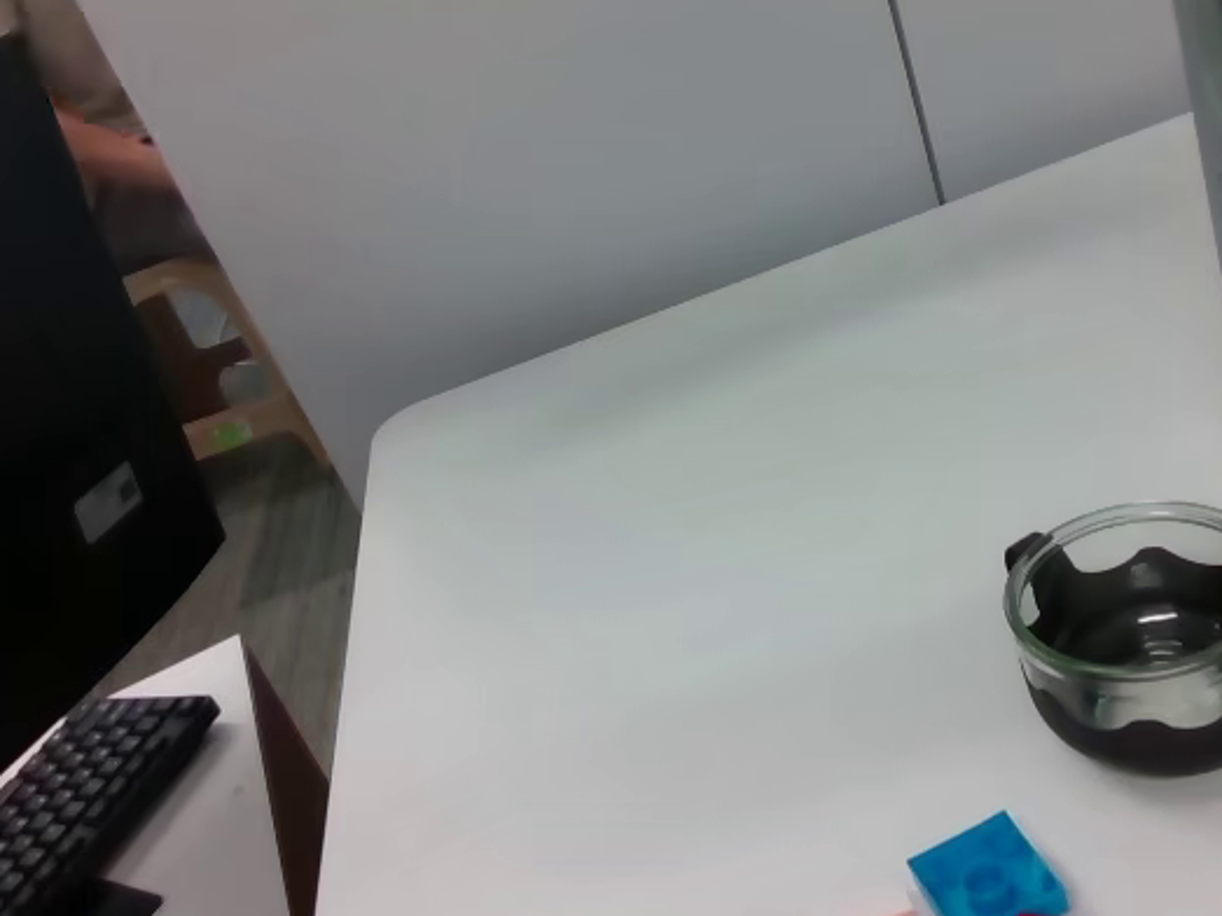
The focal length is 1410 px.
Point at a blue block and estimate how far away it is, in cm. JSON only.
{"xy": [987, 877], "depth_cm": 38.1}
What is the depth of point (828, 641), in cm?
49.6
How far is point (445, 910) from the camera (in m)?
0.453
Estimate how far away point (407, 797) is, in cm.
50.4
